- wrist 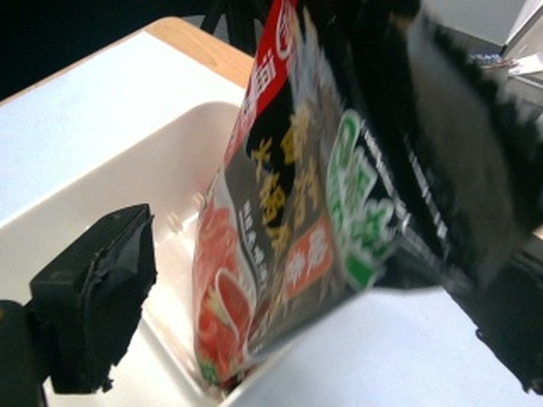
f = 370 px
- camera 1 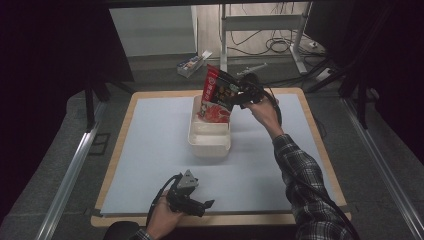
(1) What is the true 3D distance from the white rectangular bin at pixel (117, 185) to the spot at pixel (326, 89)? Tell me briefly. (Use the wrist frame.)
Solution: Roughly 18.0 cm.
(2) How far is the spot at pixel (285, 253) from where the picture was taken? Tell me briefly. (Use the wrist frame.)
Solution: Around 12.1 cm.
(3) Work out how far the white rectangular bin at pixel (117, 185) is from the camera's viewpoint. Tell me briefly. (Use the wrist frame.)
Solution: It's roughly 23.2 cm from the lens.
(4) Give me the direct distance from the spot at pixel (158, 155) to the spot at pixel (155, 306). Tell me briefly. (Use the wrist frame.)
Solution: Around 10.2 cm, point to point.
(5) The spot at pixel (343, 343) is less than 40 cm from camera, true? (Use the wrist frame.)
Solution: Yes
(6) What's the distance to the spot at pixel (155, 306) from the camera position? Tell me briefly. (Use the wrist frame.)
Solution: Depth: 24.9 cm.
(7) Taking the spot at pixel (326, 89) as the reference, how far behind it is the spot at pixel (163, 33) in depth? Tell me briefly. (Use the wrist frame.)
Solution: It's 36.4 cm farther away.
